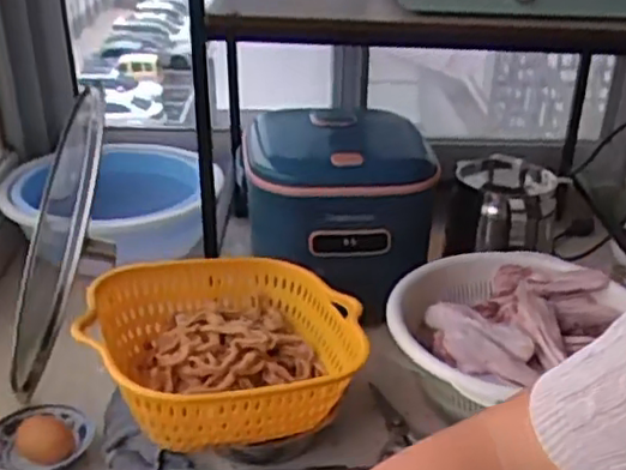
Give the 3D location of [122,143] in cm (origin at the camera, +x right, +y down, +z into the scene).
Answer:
(-28.2, -13.5, 120.5)

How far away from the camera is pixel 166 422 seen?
24.49 inches

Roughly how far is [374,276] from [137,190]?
476mm

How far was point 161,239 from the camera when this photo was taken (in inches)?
40.77

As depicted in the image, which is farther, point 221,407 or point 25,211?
point 25,211

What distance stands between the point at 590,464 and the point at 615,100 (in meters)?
0.988

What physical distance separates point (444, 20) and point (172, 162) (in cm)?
54.3

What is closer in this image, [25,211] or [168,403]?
[168,403]

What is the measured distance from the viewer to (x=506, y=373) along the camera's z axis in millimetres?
709

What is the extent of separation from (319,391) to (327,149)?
43.4 centimetres

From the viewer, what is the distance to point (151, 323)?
79.4 centimetres

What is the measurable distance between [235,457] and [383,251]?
29.8cm

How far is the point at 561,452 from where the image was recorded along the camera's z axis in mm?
309

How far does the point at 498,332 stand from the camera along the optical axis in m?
0.750

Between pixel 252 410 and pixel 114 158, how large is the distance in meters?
0.666

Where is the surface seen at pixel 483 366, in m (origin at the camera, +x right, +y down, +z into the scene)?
(0.161, 0.124, 0.716)

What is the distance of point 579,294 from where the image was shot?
822 millimetres

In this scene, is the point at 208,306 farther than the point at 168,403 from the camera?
Yes

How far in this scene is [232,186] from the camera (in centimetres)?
113.9

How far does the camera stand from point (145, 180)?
121.7 centimetres

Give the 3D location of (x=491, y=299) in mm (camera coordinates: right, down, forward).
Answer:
(204, 73, 871)

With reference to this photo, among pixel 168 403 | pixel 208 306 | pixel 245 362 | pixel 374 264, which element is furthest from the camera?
pixel 374 264

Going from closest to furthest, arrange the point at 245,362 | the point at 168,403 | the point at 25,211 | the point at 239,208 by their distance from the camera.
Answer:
the point at 168,403 < the point at 245,362 < the point at 25,211 < the point at 239,208
